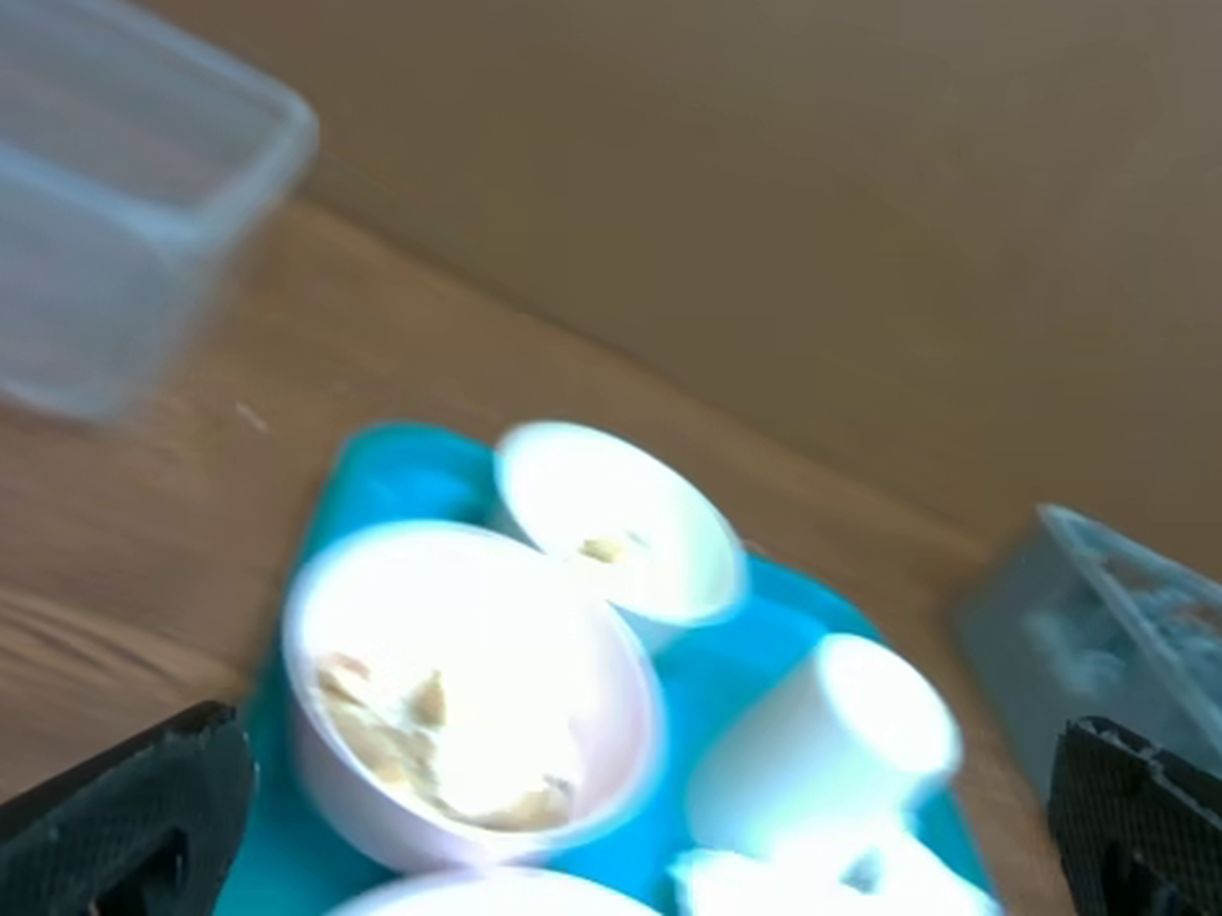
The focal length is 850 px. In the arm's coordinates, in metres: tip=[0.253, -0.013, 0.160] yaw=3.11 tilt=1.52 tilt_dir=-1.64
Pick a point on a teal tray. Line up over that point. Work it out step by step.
Teal tray: pixel (411, 473)
Spot straight below the gripper: below the image
Offset right in the image ~ -0.030 m
Offset up in the image ~ 0.264 m
Image right, in the arm's axes = (cos(yaw), sin(yaw)) = (cos(3.11), sin(3.11)) = (-1.000, 0.032)
Image up, in the arm's axes = (-sin(yaw), cos(yaw)) = (-0.032, -1.000)
Move = offset right * image right + offset up * image up = -0.030 * (-1.000, 0.032) + 0.264 * (-0.032, -1.000) = (0.022, -0.265) m
New position = tip + move = (0.253, -0.013) + (0.022, -0.265) = (0.275, -0.278) m
Length of the move = sqrt(0.022**2 + (-0.265)**2) = 0.266 m
Already lined up (within 0.02 m)? 0.266 >= 0.02, so no
